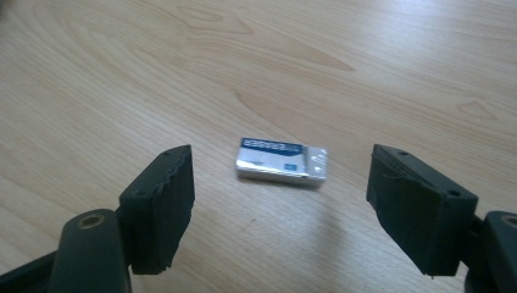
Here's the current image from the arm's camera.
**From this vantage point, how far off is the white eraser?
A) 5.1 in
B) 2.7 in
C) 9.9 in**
A)

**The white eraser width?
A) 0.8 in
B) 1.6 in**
A)

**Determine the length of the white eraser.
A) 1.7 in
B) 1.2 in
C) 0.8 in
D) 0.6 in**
A)

